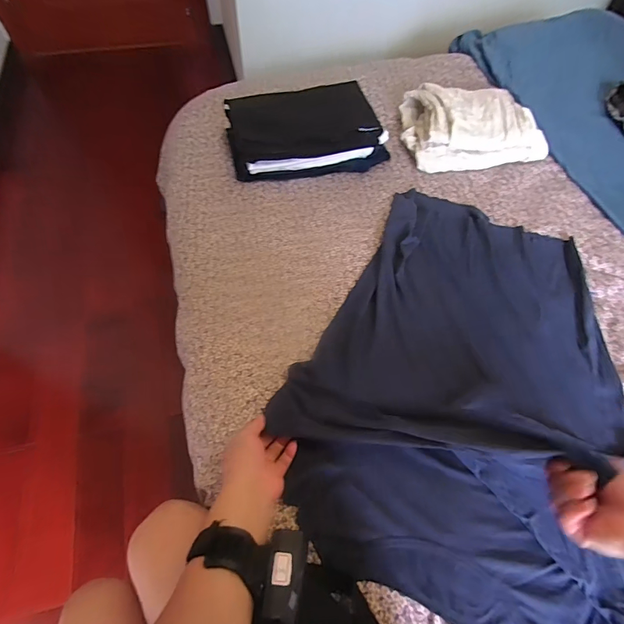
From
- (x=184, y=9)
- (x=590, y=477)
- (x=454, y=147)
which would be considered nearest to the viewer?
(x=590, y=477)

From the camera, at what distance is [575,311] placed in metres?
0.618

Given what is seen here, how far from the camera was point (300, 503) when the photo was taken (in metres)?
0.477

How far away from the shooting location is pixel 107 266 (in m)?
1.175

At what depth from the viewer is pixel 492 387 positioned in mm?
534

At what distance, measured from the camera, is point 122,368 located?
113.1 centimetres

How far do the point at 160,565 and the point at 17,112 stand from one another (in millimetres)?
1901

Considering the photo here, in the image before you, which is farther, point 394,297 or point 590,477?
point 394,297

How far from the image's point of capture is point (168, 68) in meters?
1.829

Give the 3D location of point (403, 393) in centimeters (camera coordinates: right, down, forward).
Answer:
(12.6, 11.2, 51.7)

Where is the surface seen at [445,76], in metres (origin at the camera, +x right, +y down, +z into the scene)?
(0.338, -0.596, 0.951)

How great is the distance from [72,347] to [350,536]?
101.5 centimetres

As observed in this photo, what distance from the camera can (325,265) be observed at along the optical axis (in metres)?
0.650

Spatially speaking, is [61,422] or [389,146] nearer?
[389,146]

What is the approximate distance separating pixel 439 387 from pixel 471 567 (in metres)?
0.215

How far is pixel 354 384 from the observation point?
518mm

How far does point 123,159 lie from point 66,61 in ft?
1.406

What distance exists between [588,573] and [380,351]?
35.2 cm

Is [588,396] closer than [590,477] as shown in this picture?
No

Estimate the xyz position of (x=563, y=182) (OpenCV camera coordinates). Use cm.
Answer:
(51.6, -26.5, 77.0)

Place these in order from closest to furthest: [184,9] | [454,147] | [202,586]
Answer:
1. [202,586]
2. [454,147]
3. [184,9]

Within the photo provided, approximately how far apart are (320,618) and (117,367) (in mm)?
931

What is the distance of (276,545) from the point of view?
0.344 metres
